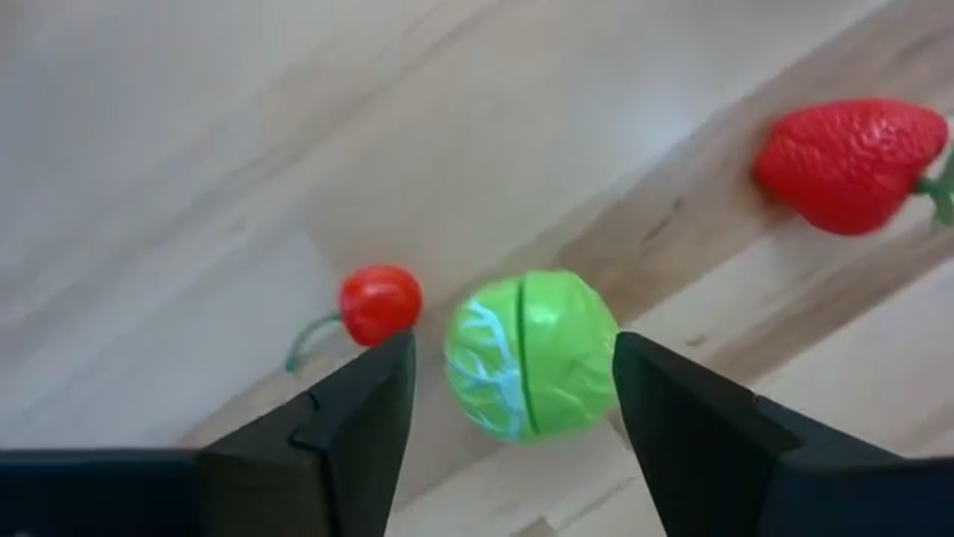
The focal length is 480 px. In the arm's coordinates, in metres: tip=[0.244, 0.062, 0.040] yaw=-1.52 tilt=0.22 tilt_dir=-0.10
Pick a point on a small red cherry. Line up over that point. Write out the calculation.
Small red cherry: pixel (379, 303)
Spot straight below the gripper: (516, 334)
Error right in the picture ≈ -0.040 m
Error up in the picture ≈ 0.006 m
Picture right, in the arm's axes = (cos(yaw), sin(yaw)) = (cos(-1.52), sin(-1.52)) = (0.051, -0.999)
Picture up, in the arm's axes = (-sin(yaw), cos(yaw)) = (0.999, 0.051)
Move = error right × picture right + error up × picture up = -0.040 × (0.051, -0.999) + 0.006 × (0.999, 0.051) = (0.004, 0.040) m
New position = tip + move = (0.244, 0.062) + (0.004, 0.040) = (0.248, 0.102) m
Length of the move = √(0.004² + 0.040²) = 0.040 m
Already lined up (within 0.02 m)? 0.040 ≥ 0.02, so no
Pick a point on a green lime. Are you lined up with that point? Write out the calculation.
Green lime: pixel (531, 355)
Spot straight below the gripper: (516, 334)
Error right in the picture ≈ 0.004 m
Error up in the picture ≈ -0.005 m
Picture right, in the arm's axes = (cos(yaw), sin(yaw)) = (cos(-1.52), sin(-1.52)) = (0.051, -0.999)
Picture up, in the arm's axes = (-sin(yaw), cos(yaw)) = (0.999, 0.051)
Move = error right × picture right + error up × picture up = 0.004 × (0.051, -0.999) + (-0.005) × (0.999, 0.051) = (-0.005, -0.004) m
New position = tip + move = (0.244, 0.062) + (-0.005, -0.004) = (0.239, 0.058) m
Length of the move = √((-0.005)² + (-0.004)²) = 0.006 m
Lined up (within 0.02 m)? 0.006 < 0.02, so yes
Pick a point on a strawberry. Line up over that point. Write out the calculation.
Strawberry: pixel (850, 161)
Spot straight below the gripper: (516, 334)
Error right in the picture ≈ 0.090 m
Error up in the picture ≈ 0.046 m
Picture right, in the arm's axes = (cos(yaw), sin(yaw)) = (cos(-1.52), sin(-1.52)) = (0.051, -0.999)
Picture up, in the arm's axes = (-sin(yaw), cos(yaw)) = (0.999, 0.051)
Move = error right × picture right + error up × picture up = 0.090 × (0.051, -0.999) + 0.046 × (0.999, 0.051) = (0.051, -0.088) m
New position = tip + move = (0.244, 0.062) + (0.051, -0.088) = (0.295, -0.026) m
Length of the move = √(0.051² + (-0.088)²) = 0.102 m
Already lined up (within 0.02 m)? 0.102 ≥ 0.02, so no
